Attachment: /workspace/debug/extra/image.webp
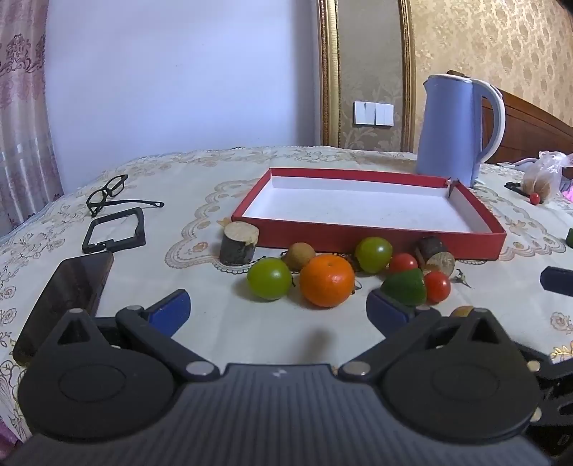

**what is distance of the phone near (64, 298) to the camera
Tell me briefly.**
Somewhere near 19.0 cm.

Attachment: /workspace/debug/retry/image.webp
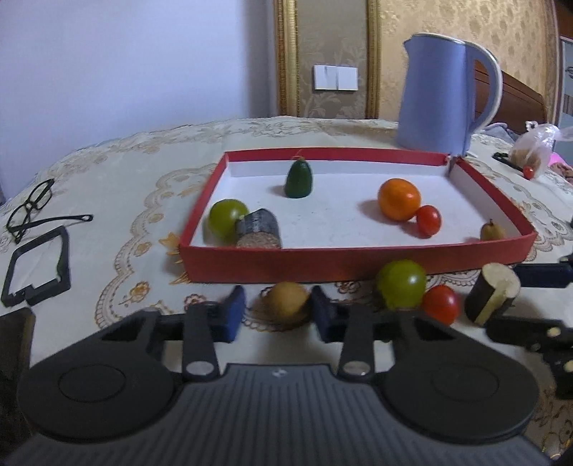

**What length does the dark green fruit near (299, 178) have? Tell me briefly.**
That's around 4.4 cm.

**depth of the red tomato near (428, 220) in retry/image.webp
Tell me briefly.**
It's about 21.2 cm away.

